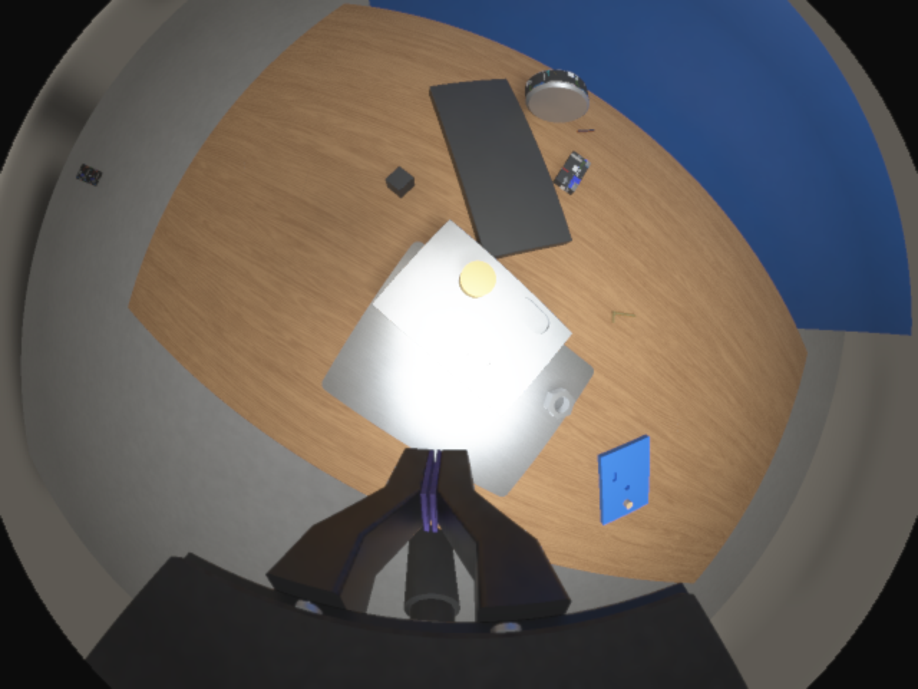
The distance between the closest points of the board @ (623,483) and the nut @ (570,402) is 90 millimeters.
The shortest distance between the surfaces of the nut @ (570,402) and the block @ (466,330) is 47 millimeters.
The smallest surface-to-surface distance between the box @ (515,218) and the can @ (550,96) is 8 millimeters.
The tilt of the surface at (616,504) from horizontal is 1 deg.
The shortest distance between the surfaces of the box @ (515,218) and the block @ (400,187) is 52 millimeters.
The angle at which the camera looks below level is 84 deg.
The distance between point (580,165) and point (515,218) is 135 millimeters.
